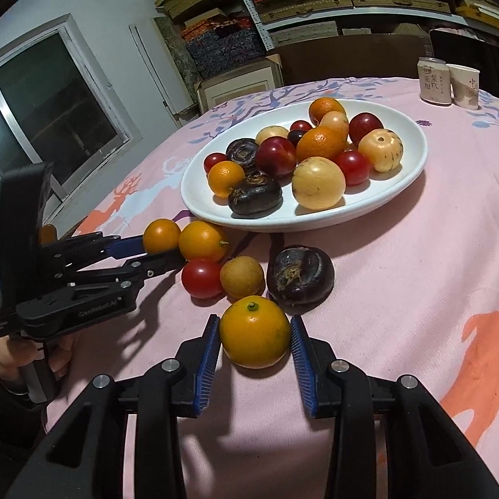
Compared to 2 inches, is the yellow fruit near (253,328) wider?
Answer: Nope
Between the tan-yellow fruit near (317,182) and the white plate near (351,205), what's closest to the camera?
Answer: white plate
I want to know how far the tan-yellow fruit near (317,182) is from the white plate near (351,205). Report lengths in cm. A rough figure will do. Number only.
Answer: 3
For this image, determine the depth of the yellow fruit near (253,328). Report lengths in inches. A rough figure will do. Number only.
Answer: 4
